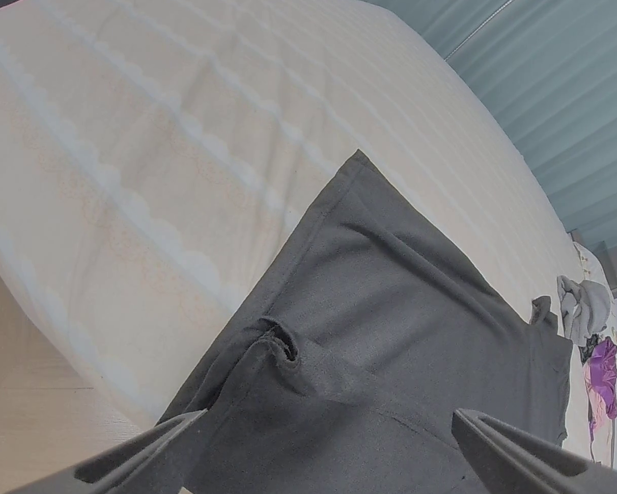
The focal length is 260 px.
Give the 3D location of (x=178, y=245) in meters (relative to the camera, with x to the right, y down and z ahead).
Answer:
(-0.078, -0.002, 0.152)

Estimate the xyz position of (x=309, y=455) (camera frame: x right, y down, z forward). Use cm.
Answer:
(-0.1, 12.1, 12.6)

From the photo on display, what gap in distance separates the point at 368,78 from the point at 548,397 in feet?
2.008

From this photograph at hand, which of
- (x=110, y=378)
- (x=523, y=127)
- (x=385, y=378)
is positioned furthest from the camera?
(x=523, y=127)

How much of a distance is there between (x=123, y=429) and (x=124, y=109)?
0.210m

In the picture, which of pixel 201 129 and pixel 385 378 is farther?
pixel 201 129

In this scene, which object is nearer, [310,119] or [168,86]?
[168,86]

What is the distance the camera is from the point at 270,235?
0.603 ft

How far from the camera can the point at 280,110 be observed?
247 millimetres

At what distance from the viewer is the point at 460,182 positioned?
1.280 feet

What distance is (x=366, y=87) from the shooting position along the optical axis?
0.365 m

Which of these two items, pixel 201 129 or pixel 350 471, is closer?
pixel 350 471

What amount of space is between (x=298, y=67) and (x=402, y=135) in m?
0.164

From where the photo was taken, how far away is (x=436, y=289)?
237 millimetres

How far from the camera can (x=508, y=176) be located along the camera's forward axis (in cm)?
61.5

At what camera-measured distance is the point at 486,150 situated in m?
0.593

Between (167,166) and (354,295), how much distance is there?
0.159m

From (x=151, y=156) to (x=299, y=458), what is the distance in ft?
0.703

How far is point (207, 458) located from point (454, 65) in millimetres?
1759

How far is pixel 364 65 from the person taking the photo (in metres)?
0.410

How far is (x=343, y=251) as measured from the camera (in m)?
0.201

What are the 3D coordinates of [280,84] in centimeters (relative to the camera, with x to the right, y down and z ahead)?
(-3.2, -17.5, 26.7)

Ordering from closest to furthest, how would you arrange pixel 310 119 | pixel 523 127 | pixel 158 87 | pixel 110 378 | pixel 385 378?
pixel 110 378
pixel 385 378
pixel 158 87
pixel 310 119
pixel 523 127
